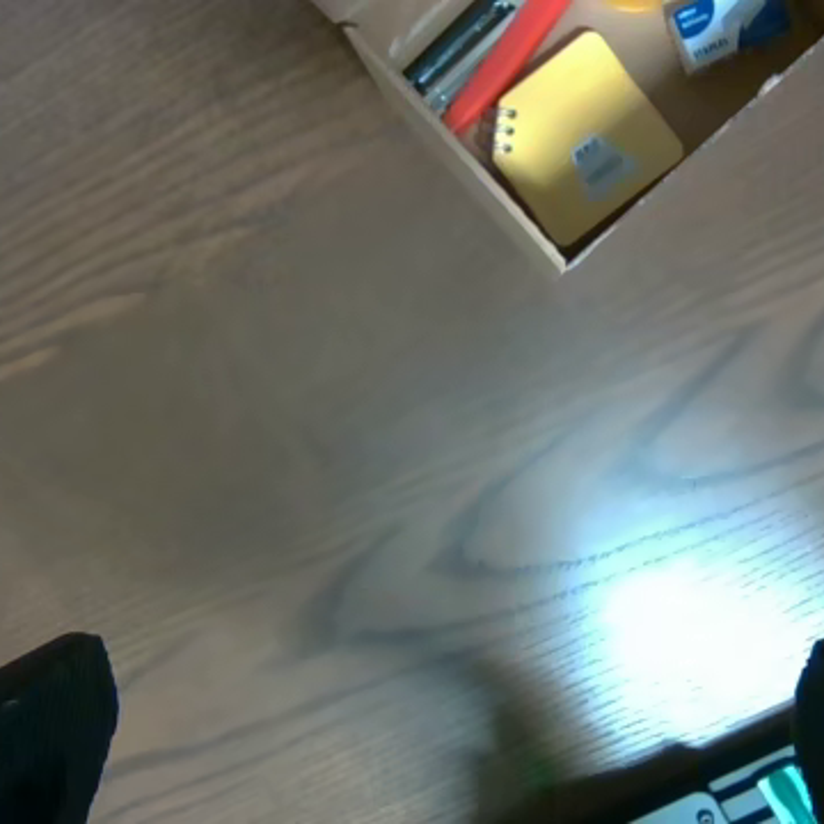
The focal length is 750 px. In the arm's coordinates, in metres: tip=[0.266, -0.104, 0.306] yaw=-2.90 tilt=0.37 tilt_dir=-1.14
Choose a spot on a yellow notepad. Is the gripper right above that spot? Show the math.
Yellow notepad: at (587, 145)
Going straight down, the gripper lands at: (487, 423)
Error right in the picture ≈ 0.048 m
Error up in the picture ≈ 0.144 m
Picture right, in the arm's axes = (cos(yaw), sin(yaw)) = (cos(-2.90), sin(-2.90)) = (-0.971, -0.239)
Picture up, in the arm's axes = (-sin(yaw), cos(yaw)) = (0.239, -0.971)
Move = error right × picture right + error up × picture up = 0.048 × (-0.971, -0.239) + 0.144 × (0.239, -0.971) = (-0.012, -0.151) m
New position = tip + move = (0.266, -0.104) + (-0.012, -0.151) = (0.254, -0.255) m
Length of the move = √((-0.012)² + (-0.151)²) = 0.151 m
Lined up (within 0.02 m)? 0.151 ≥ 0.02, so no
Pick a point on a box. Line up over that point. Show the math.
Box: at (703, 94)
Going straight down, the gripper lands at: (487, 423)
Error right in the picture ≈ 0.107 m
Error up in the picture ≈ 0.171 m
Picture right, in the arm's axes = (cos(yaw), sin(yaw)) = (cos(-2.90), sin(-2.90)) = (-0.971, -0.239)
Picture up, in the arm's axes = (-sin(yaw), cos(yaw)) = (0.239, -0.971)
Move = error right × picture right + error up × picture up = 0.107 × (-0.971, -0.239) + 0.171 × (0.239, -0.971) = (-0.063, -0.192) m
New position = tip + move = (0.266, -0.104) + (-0.063, -0.192) = (0.203, -0.296) m
Length of the move = √((-0.063)² + (-0.192)²) = 0.202 m
Already lined up (within 0.02 m)? 0.202 ≥ 0.02, so no
